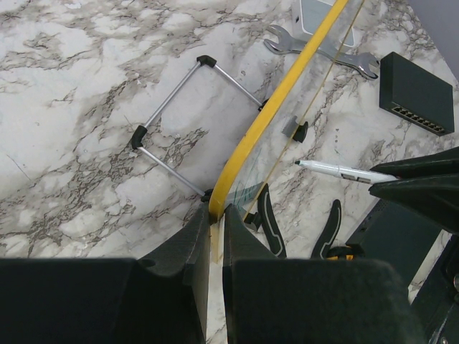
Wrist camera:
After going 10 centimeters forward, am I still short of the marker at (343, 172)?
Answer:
no
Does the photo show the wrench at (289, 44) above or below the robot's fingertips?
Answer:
In the photo, the wrench at (289, 44) is above the robot's fingertips.
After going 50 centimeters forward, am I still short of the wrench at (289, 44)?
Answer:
no
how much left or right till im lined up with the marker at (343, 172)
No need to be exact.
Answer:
0.09 meters to the right, roughly.
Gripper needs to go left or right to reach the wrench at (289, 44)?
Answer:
Hmm, right.
